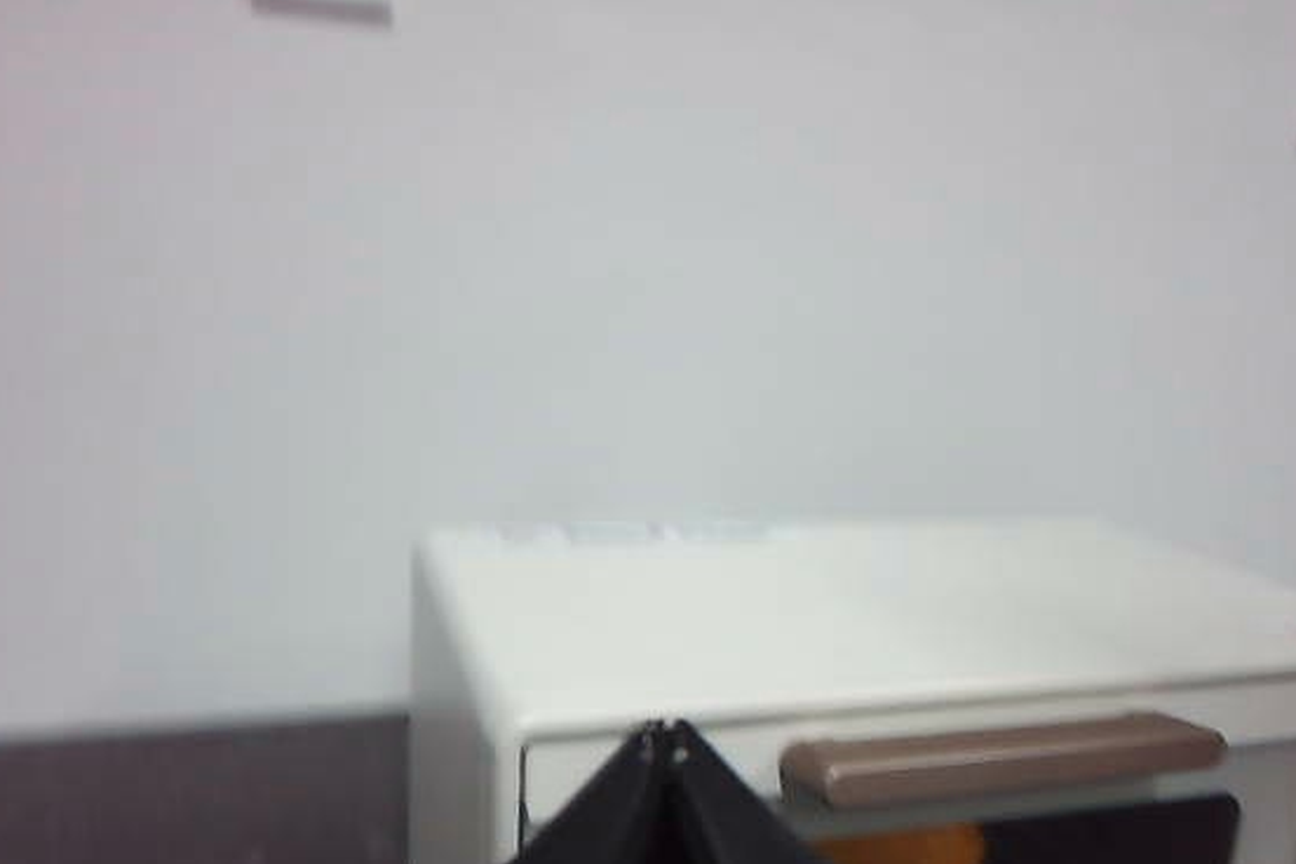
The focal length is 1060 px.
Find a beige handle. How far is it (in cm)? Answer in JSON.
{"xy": [909, 768], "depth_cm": 28.8}
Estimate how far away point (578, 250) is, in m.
0.751
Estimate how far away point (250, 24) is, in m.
0.654
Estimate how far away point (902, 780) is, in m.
0.287
